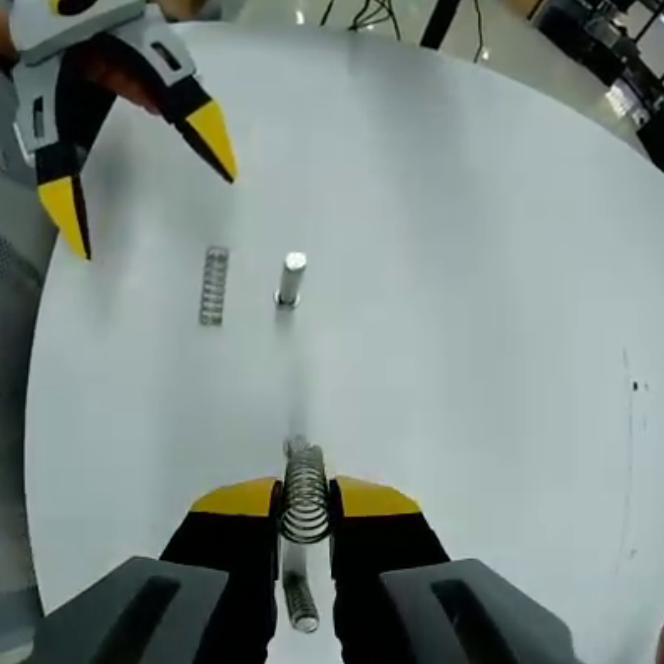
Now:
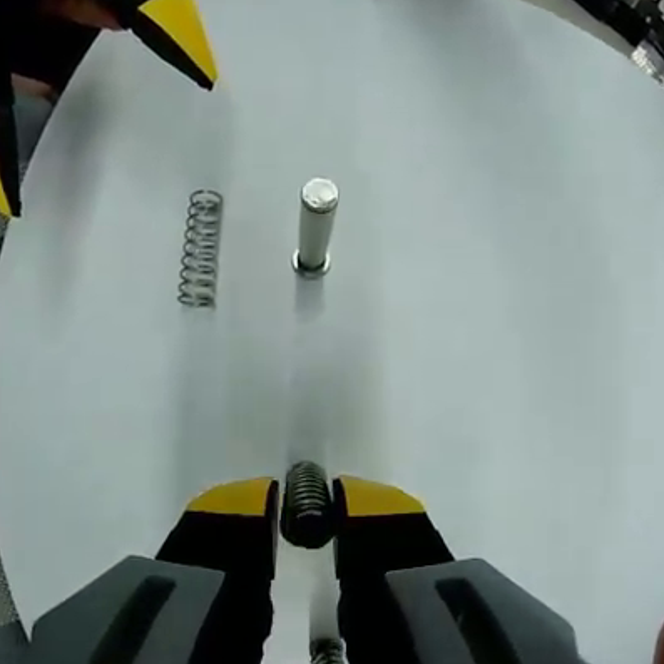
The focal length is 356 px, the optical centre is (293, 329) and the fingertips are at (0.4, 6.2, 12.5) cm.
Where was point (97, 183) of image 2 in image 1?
[131, 231]
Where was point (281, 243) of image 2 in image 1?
[267, 283]
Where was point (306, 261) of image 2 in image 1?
[284, 298]
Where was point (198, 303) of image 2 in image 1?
[211, 322]
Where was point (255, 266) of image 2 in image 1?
[250, 299]
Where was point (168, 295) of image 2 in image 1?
[189, 317]
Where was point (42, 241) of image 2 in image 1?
[85, 275]
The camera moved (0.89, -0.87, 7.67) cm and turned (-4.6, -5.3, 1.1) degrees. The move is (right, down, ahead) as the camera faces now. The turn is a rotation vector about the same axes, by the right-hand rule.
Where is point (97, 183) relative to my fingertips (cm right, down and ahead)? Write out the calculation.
Match in image 1: (131, 231)
Lens distortion: too large to triangulate
Depth by eye ≈ 16.4 cm
Right of the camera ≈ -10.9 cm
Down from the camera ≈ -8.1 cm
From the fingertips = (right, down, depth) - fingertips = (-10.9, -8.1, 16.4) - (0.4, 6.2, 12.5) = (-11.3, -14.3, 3.9) cm
Between the fingers? no
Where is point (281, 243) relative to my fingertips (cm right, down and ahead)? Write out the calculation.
Match in image 1: (267, 283)
Lens distortion: small
Without the rotation = (267, 283) rotated by (4.6, 5.3, -1.1) degrees = (299, 254)
Parallax in x = 299 - 281 = 18 px
Pixels from centre = 299 - 293 = 6 px
Depth = (focal length * move right - pixels from centre * move ahead) / parallax = (356 * 0.89 - 6 * 7.67) / 18 = (316.84 - 46.02) / 18 = 270.82 / 18 = 15.0 cm
Right of the camera = (x - centre x) * depth / focal length = (281 - 293) * 15.0 / 356 = -0.5 cm
Down from the camera = (y - centre y) * depth / focal length = (243 - 329) * 15.0 / 356 = -3.6 cm
From the fingertips = (right, down, depth) - fingertips = (-0.5, -3.6, 15.0) - (0.4, 6.2, 12.5) = (-0.9, -9.8, 2.5) cm
Between the fingers? no
